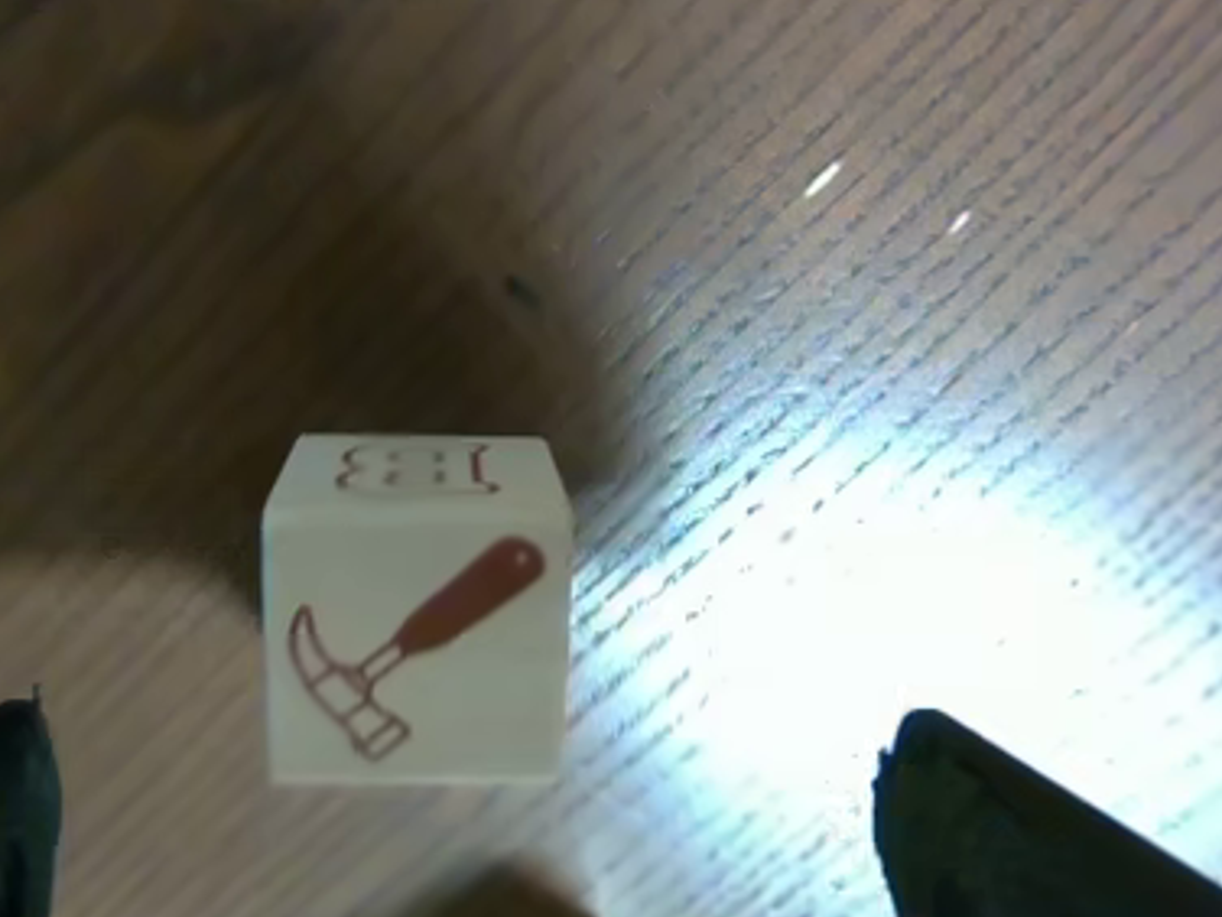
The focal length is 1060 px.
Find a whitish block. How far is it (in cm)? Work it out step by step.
Location: (414, 518)
Opposite edges: (268, 609), (567, 609)
Size in pixels = 567 - 268 = 299 px
Actual size ≈ 2.9 cm
Distance from the camera = focal length × actual size / size in pixels = 1060 × 2.9 / 299 = 10.3 cm
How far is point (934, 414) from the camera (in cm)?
13.2
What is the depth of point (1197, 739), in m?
0.143
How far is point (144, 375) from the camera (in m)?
0.129
